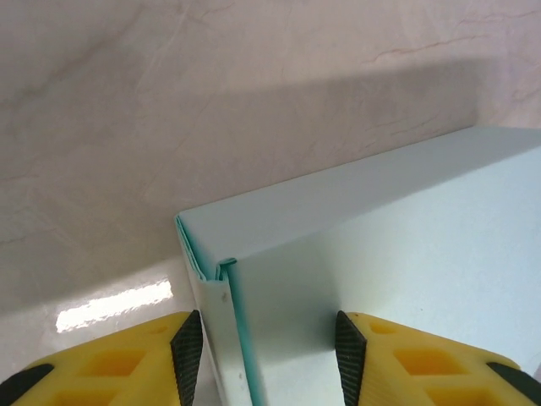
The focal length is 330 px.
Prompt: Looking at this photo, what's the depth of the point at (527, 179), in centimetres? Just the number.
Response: 11.6

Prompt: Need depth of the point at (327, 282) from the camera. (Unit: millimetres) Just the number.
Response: 87

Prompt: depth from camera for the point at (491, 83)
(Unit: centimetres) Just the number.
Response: 15.9

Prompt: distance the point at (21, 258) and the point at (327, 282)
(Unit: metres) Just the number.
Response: 0.083

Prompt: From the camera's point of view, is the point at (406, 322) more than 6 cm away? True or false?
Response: true

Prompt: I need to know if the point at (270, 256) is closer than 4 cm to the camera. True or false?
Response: false

